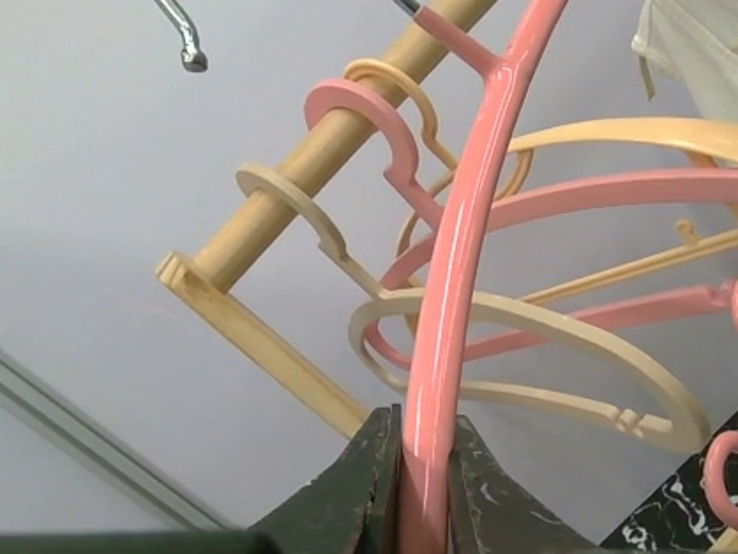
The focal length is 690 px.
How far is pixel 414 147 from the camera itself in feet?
1.337

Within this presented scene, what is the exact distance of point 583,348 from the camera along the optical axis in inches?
10.75

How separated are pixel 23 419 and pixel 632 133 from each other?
0.655 m

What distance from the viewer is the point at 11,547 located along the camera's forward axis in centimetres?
3.5

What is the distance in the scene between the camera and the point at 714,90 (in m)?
0.567

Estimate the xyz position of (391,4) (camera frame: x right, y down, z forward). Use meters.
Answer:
(0.024, -0.268, 0.704)

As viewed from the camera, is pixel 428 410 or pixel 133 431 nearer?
pixel 428 410

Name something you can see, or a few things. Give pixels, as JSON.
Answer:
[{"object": "pink hanger", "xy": [463, 260]}]

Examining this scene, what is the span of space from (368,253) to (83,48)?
0.329 metres

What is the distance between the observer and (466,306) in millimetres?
125

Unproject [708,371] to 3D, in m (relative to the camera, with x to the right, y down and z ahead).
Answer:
(0.410, 0.113, 0.788)

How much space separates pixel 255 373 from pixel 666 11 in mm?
525

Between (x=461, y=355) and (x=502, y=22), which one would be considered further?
(x=502, y=22)

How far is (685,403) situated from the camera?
248 mm

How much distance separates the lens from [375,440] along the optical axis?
11.7cm

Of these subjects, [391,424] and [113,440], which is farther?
[113,440]

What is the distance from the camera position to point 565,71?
28.19 inches

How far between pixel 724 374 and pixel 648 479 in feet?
0.519
